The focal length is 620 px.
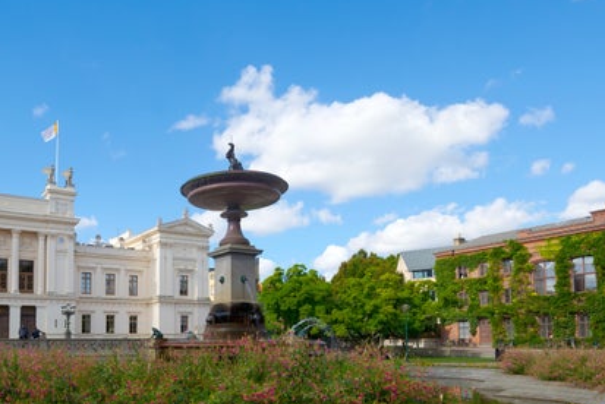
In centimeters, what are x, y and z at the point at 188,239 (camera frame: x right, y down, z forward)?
(-1081, 353, 5720)

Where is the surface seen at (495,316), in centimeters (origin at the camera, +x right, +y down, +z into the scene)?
(1385, 848, 4798)

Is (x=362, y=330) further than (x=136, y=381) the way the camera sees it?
Yes

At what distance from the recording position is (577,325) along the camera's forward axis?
4402cm

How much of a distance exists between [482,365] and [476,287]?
2012cm

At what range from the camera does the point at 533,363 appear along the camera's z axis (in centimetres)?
2056

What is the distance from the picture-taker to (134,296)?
5522 centimetres

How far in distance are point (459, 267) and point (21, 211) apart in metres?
35.6

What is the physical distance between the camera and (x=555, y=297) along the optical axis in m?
44.8

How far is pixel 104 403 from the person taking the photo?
912cm

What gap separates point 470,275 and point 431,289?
312 centimetres

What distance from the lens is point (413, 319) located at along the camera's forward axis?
144 feet

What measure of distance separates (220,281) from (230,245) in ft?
3.27

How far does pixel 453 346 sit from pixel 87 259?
104ft

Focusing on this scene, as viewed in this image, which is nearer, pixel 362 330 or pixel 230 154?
pixel 230 154

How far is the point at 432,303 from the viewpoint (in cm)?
4752

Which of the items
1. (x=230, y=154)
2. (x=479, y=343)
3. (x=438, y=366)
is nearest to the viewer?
(x=230, y=154)

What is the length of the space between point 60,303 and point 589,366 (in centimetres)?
4156

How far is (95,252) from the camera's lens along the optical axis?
53.2 meters

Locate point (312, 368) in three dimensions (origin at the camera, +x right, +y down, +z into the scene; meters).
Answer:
(0.13, 2.71, 10.14)

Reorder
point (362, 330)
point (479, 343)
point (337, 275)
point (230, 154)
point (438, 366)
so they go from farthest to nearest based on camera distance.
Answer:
point (337, 275) → point (479, 343) → point (362, 330) → point (438, 366) → point (230, 154)

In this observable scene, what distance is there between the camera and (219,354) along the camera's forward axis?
1114 cm
